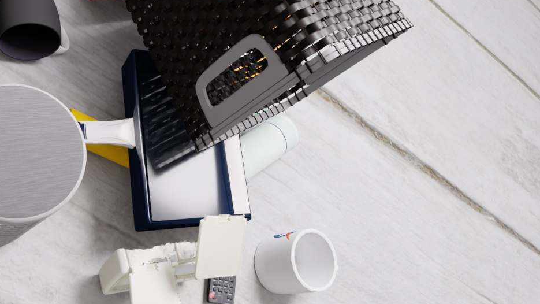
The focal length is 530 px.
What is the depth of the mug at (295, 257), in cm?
82.8
